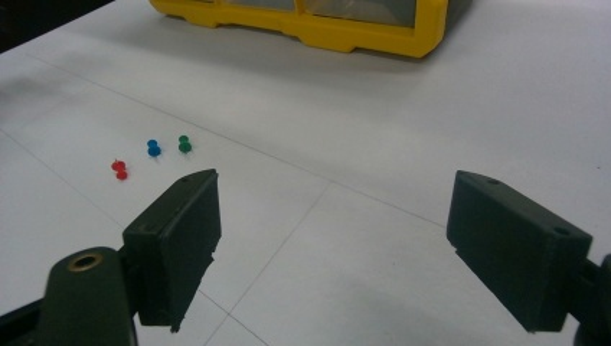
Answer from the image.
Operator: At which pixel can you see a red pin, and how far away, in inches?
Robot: [118, 169], 8.9 inches
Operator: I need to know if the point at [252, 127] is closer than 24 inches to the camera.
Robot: yes
